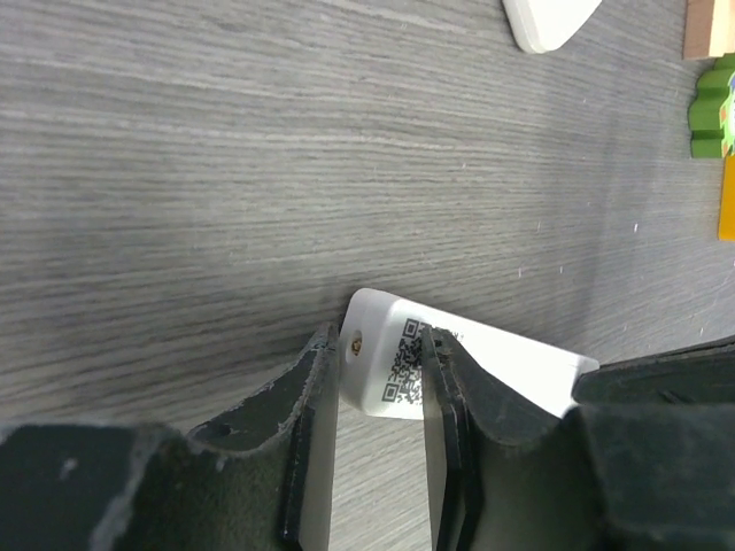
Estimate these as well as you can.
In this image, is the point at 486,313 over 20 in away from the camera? No.
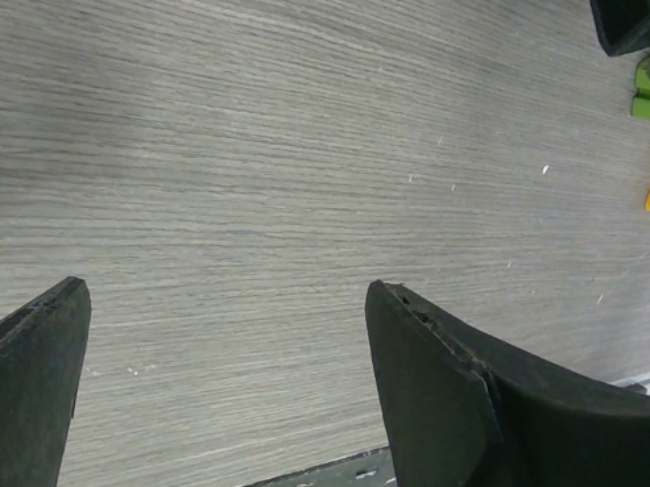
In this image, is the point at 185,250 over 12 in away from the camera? No.
